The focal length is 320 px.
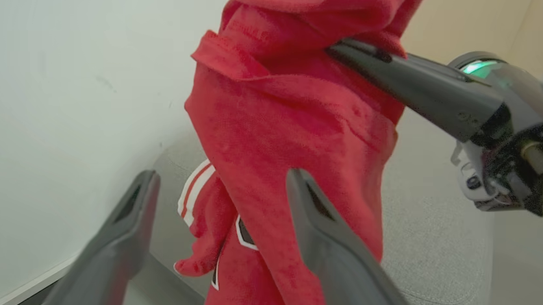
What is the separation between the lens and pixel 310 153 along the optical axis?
0.167m

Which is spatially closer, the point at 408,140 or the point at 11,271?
the point at 11,271

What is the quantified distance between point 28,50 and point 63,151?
0.601 feet

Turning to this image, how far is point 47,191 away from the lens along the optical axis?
1.681 ft

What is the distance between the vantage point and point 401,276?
42.2 centimetres

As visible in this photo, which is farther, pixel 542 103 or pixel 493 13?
pixel 493 13

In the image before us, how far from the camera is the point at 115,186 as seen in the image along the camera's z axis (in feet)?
2.136

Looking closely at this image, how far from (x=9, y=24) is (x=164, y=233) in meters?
0.405

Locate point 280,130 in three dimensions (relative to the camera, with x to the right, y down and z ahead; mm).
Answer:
(4, -12, 167)

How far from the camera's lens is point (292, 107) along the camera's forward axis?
16.6 centimetres

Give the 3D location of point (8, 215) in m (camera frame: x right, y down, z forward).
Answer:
(-0.441, 0.107, 0.463)

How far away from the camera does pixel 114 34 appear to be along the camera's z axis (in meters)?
0.532

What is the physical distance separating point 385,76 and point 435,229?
1.272 ft

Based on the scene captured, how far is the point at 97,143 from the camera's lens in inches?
22.62

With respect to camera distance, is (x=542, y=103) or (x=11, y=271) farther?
(x=11, y=271)

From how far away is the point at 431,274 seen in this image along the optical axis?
0.431 meters

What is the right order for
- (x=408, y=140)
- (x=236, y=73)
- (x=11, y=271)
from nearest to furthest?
(x=236, y=73)
(x=11, y=271)
(x=408, y=140)

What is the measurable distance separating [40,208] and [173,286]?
345 millimetres

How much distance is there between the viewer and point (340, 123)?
0.546 ft

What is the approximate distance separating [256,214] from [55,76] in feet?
1.562

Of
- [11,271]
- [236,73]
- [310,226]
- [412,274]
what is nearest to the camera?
[310,226]

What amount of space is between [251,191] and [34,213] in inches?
21.25

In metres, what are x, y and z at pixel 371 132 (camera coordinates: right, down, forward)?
(0.053, -0.011, 0.181)
